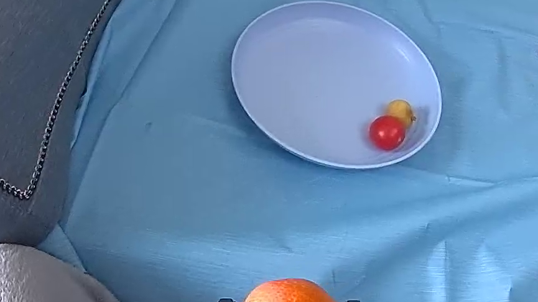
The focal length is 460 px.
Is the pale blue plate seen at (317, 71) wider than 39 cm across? No.
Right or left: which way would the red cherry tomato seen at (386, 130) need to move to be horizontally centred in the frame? Left.
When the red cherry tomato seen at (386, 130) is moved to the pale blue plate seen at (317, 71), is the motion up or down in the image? Up.
